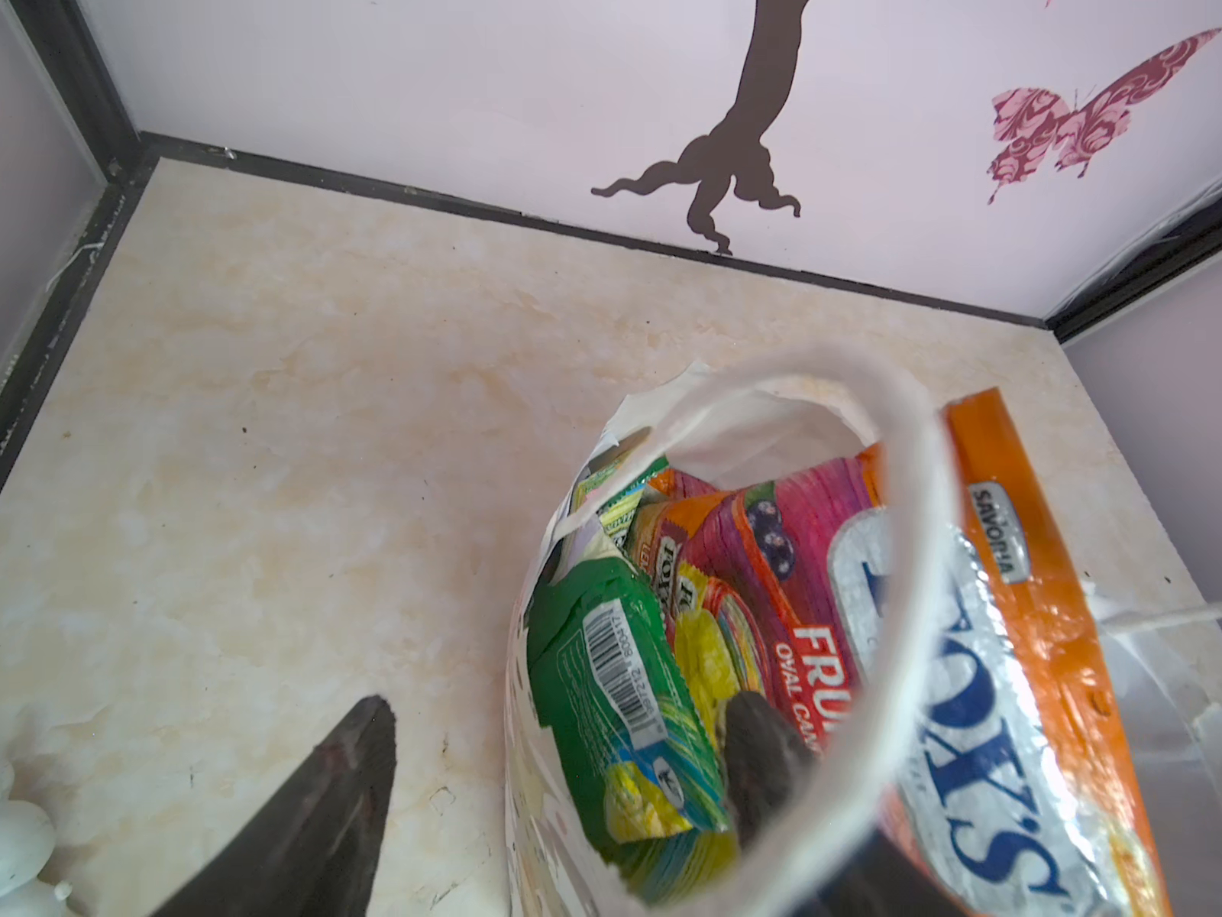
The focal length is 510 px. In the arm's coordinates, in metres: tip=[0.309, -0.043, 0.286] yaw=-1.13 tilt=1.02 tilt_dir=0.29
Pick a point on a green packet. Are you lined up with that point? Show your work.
Green packet: pixel (615, 708)
Spot straight below the gripper: (451, 754)
Error right in the picture ~ 0.030 m
Error up in the picture ~ 0.008 m
Picture right, in the arm's axes = (cos(yaw), sin(yaw)) = (cos(-1.13), sin(-1.13)) = (0.427, -0.904)
Picture up, in the arm's axes = (-sin(yaw), cos(yaw)) = (0.904, 0.427)
Move = error right * picture right + error up * picture up = 0.030 * (0.427, -0.904) + 0.008 * (0.904, 0.427) = (0.020, -0.024) m
Goal = tip + move = (0.309, -0.043) + (0.020, -0.024) = (0.329, -0.067) m
Length of the move = sqrt(0.020**2 + (-0.024)**2) = 0.031 m
Lined up (within 0.02 m)? 0.031 >= 0.02, so no
